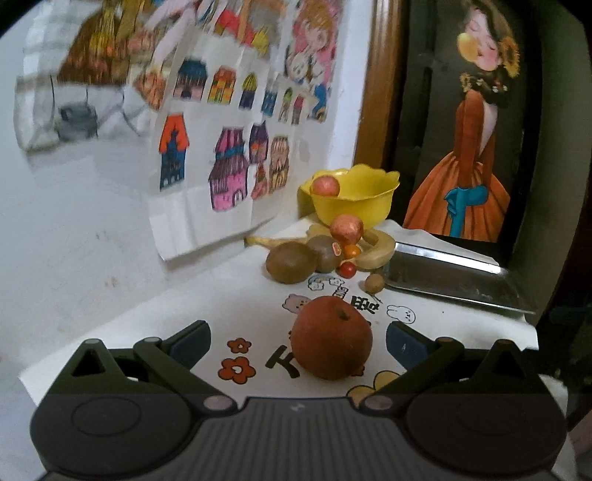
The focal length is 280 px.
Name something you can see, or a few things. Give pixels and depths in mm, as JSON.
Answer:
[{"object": "counter", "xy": [222, 281], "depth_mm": 336}, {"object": "red apple", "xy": [331, 336], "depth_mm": 206}]

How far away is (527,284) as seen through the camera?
3.691 feet

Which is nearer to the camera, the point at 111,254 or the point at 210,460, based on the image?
the point at 210,460

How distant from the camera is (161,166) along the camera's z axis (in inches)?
9.70

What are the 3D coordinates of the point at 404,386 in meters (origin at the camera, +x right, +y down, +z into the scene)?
(0.028, 0.034, 0.064)

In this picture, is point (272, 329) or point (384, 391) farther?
point (272, 329)

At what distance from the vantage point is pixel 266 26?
0.295 meters

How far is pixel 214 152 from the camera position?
0.313 m

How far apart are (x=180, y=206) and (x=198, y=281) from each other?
0.313ft

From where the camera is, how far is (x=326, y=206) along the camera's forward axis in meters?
0.549

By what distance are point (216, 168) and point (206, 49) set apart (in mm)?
155

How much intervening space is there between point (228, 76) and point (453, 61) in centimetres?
96.9

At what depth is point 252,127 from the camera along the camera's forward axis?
359mm

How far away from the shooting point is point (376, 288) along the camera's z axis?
35.9 centimetres

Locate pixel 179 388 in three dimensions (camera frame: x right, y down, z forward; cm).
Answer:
(-3.2, 3.4, 6.2)

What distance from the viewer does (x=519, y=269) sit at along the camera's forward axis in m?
1.244

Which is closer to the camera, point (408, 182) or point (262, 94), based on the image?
point (262, 94)

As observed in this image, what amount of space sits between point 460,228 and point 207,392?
1.220 metres
